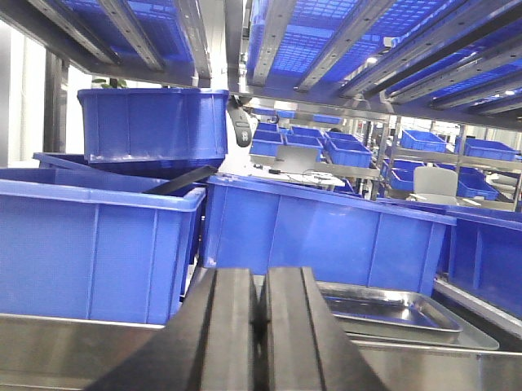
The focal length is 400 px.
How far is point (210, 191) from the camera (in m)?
0.745
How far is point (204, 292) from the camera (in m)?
0.102
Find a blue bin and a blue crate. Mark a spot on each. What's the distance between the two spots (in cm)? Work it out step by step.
Blue bin: at (174, 125), depth ≈ 97.4 cm
Blue crate: at (263, 224), depth ≈ 75.2 cm
Offset across the image ≈ 30.1 cm
Depth offset = 97.4 − 75.2 = 22.2 cm
Straight-line distance = √(offset across the image² + depth offset²) = √(30.1² + 22.2²) = 37.4 cm
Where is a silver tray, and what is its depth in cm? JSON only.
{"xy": [370, 311], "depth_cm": 68.2}
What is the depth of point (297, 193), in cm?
74.2
